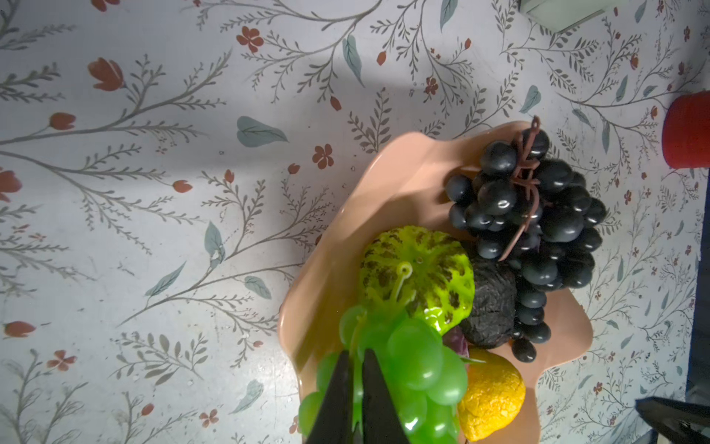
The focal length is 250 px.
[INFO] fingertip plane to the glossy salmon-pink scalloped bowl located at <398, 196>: 0.080 metres.
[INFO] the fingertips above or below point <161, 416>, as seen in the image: Above.
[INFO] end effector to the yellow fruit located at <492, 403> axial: 0.039 metres.
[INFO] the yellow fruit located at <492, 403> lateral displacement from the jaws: 0.096 metres right.
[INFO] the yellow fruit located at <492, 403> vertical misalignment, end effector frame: 0.096 metres down.
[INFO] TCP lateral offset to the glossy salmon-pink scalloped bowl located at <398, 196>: 0.027 metres right.
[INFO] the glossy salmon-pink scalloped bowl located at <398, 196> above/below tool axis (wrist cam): 0.032 metres up.
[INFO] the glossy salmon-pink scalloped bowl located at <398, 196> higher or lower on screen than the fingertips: Higher.
